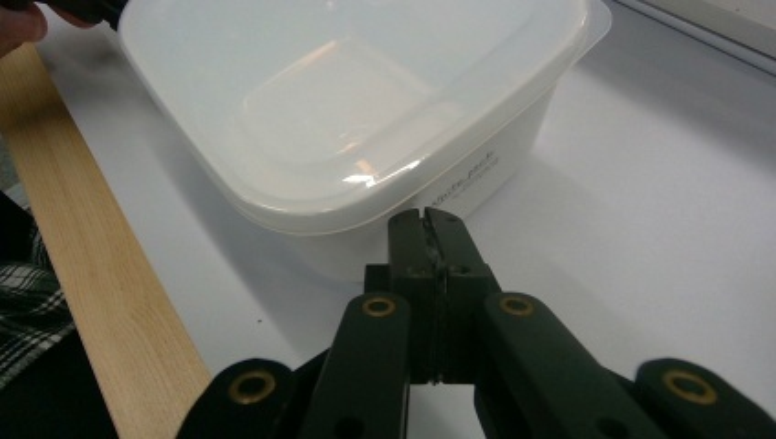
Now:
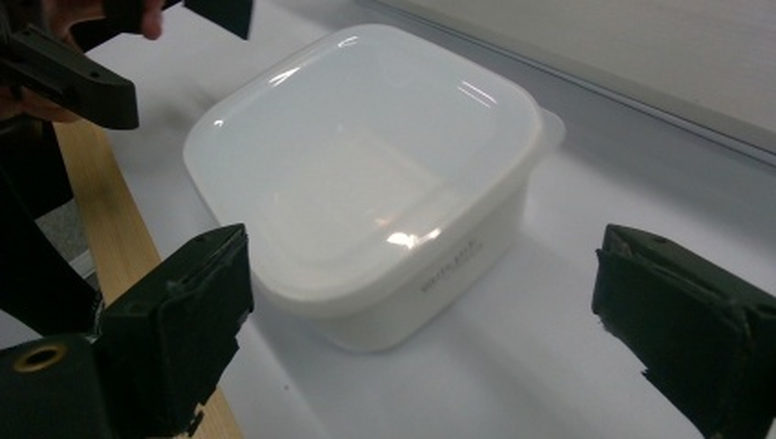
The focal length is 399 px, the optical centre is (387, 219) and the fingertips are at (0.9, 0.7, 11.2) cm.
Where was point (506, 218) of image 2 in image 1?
[524, 131]
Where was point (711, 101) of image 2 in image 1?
[752, 12]
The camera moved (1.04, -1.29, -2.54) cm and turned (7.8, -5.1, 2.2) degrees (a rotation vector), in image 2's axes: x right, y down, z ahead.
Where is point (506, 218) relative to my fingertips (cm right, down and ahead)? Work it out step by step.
Same point in image 1: (524, 131)
Lens distortion: small
Without the rotation = (524, 131) rotated by (-7.8, 5.1, -2.2) degrees = (559, 179)
Disparity in x = 559 - 506 = 53 px
Pixels from centre = 559 - 387 = 172 px
Depth = (focal length · move right - pixels from centre · move ahead) / disparity = (399 · 1.04 - 172 · (-2.54)) / 53 = (414.96 - (-436.88)) / 53 = 851.84 / 53 = 16.1 cm
Right of the camera = (x - centre x) · depth / focal length = (506 - 387) · 16.1 / 399 = 4.8 cm
Down from the camera = (y - centre y) · depth / focal length = (218 - 219) · 16.1 / 399 = 0.0 cm
From the fingertips = (right, down, depth) - fingertips = (4.8, 0.0, 16.1) - (0.9, 0.7, 11.2) = (3.9, -0.7, 4.9) cm
Would closing now pinch that exact spot? no
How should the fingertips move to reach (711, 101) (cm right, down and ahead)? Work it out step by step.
Same point in image 1: (752, 12)
Lens distortion: small
Without the rotation = (752, 12) rotated by (-7.8, 5.1, -2.2) degrees = (788, 48)
Disparity in x = 788 - 711 = 77 px
Pixels from centre = 788 - 387 = 401 px
Depth = (focal length · move right - pixels from centre · move ahead) / disparity = (399 · 1.04 - 401 · (-2.54)) / 77 = (414.96 - (-1018.54)) / 77 = 1433.5 / 77 = 18.6 cm
Right of the camera = (x - centre x) · depth / focal length = (711 - 387) · 18.6 / 399 = 15.1 cm
Down from the camera = (y - centre y) · depth / focal length = (101 - 219) · 18.6 / 399 = -5.5 cm
From the fingertips = (right, down, depth) - fingertips = (15.1, -5.5, 18.6) - (0.9, 0.7, 11.2) = (14.2, -6.2, 7.4) cm
Would closing now pinch that exact spot? no
